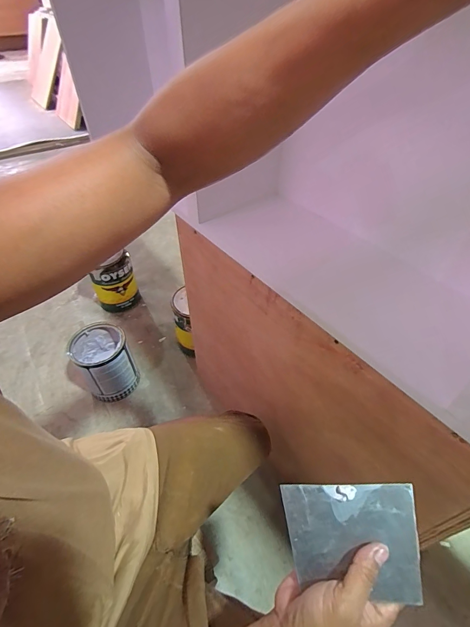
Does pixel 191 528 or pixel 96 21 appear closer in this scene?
pixel 191 528

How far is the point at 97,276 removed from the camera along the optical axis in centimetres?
119.2

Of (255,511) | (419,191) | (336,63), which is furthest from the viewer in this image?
(255,511)

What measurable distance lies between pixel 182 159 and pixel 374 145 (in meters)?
0.395

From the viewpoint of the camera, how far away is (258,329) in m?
0.659

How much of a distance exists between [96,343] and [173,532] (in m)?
0.723

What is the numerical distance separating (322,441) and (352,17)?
61.8 centimetres

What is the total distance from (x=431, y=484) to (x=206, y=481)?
34.4cm

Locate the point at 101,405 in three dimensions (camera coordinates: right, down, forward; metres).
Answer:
(-0.430, 0.297, 1.061)

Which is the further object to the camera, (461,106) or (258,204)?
(258,204)

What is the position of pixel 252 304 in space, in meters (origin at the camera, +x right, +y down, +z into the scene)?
(0.033, -0.018, 0.617)

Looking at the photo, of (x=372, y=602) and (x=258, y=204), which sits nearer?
(x=372, y=602)

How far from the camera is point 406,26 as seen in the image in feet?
0.547

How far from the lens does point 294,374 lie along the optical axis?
2.011 ft

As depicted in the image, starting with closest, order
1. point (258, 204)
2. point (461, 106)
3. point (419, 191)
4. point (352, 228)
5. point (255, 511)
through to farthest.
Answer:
point (461, 106) → point (419, 191) → point (352, 228) → point (258, 204) → point (255, 511)

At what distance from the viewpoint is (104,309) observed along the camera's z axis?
133.9 cm

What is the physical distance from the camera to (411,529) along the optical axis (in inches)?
11.57

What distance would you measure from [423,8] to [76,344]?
1.064m

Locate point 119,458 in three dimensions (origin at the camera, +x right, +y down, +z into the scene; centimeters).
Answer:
(-18.5, 23.4, 53.1)

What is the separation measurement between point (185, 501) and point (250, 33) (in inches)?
22.97

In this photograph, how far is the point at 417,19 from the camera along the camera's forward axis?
162 millimetres

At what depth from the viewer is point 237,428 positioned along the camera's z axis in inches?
27.03

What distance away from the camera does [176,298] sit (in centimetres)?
109.2
